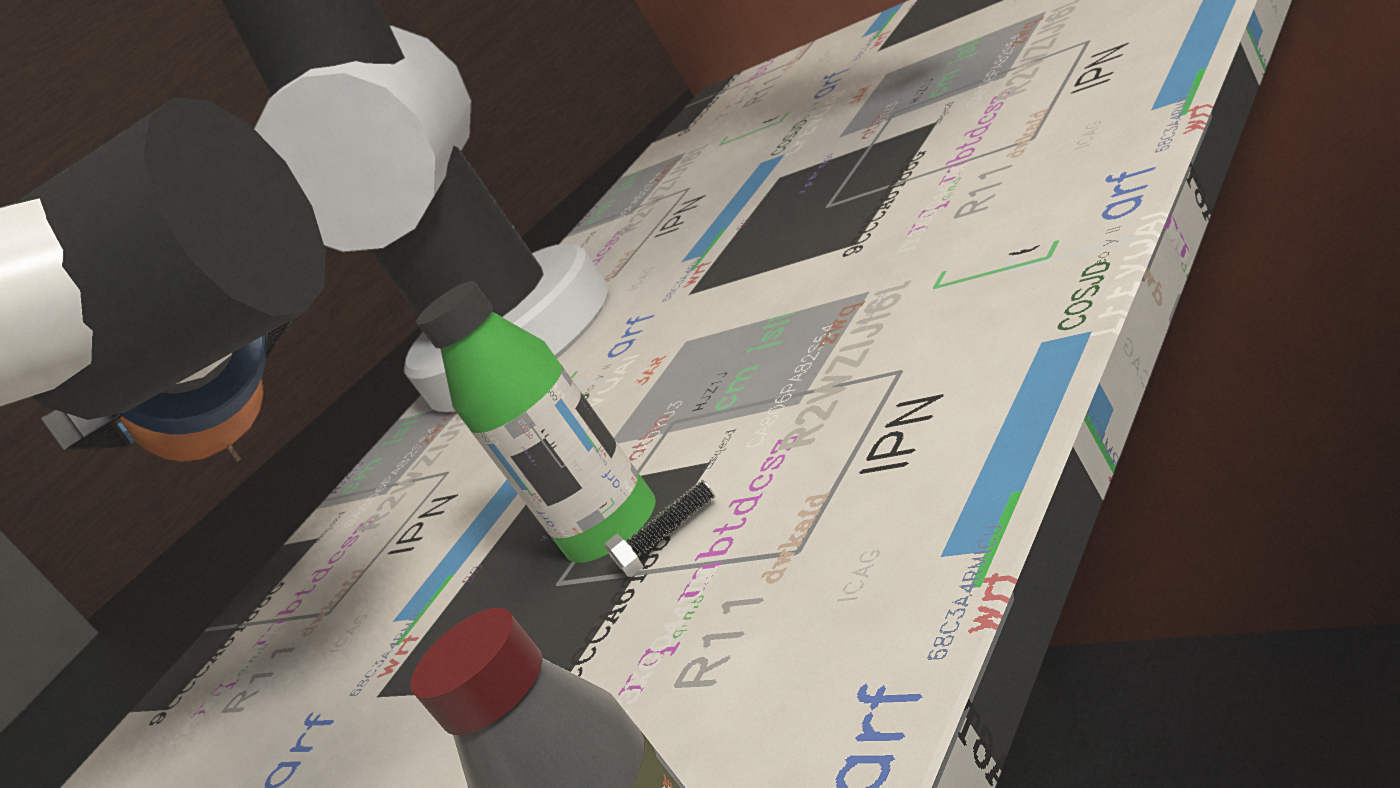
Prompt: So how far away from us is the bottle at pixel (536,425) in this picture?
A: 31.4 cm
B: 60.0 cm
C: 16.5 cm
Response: B

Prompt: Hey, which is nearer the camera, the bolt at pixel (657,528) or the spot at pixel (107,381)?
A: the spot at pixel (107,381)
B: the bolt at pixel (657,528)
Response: A

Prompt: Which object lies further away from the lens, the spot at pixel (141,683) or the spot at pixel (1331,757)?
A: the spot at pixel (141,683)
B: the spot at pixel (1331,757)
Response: A

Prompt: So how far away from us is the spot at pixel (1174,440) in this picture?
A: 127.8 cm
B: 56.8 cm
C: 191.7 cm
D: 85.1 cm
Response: A

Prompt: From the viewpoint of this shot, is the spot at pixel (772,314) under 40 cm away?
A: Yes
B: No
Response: B

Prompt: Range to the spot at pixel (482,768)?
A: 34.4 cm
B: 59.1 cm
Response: A

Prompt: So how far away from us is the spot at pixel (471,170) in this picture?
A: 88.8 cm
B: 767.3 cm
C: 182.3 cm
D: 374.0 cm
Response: A

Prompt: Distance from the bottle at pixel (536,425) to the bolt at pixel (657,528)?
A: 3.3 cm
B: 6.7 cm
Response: B

